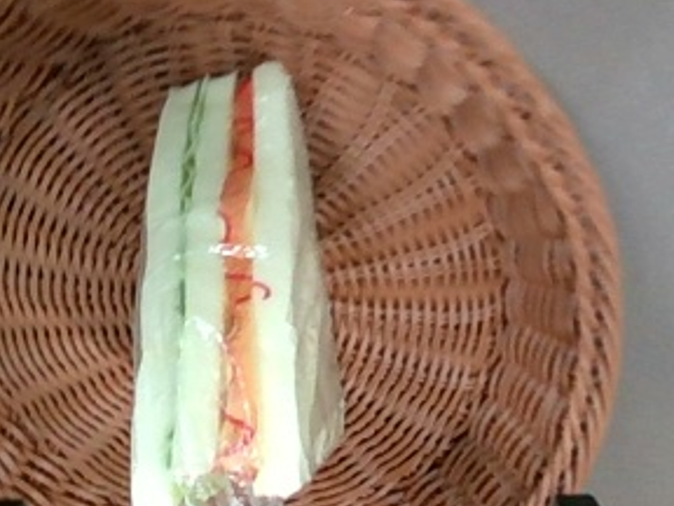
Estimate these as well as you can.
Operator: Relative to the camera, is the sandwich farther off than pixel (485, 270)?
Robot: No
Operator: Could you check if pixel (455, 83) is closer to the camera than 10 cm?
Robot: No
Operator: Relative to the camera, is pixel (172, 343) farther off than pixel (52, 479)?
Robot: No
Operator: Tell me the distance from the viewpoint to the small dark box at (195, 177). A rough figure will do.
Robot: I can't find the small dark box in this picture.
